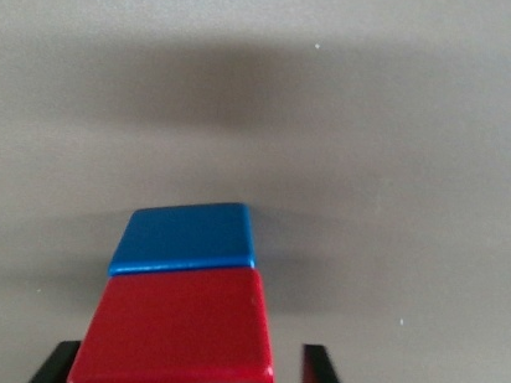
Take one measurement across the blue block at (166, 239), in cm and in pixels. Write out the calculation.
Physical size ≈ 4.9 cm
Edge pixels: (119, 243), (252, 234)
Apparent size = √((252 − 119)² + (243 − 234)²) = 133 px
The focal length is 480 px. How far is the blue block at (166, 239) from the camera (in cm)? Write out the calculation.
Depth = focal length × physical size ÷ apparent size = 480 × 4.9 ÷ 133 = 17.7 cm
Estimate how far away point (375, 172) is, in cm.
20.0
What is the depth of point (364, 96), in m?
0.19
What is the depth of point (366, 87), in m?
0.19
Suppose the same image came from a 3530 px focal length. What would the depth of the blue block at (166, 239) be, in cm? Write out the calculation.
Depth = focal length × physical size ÷ apparent size = 3530 × 4.9 ÷ 133 = 130.1 cm
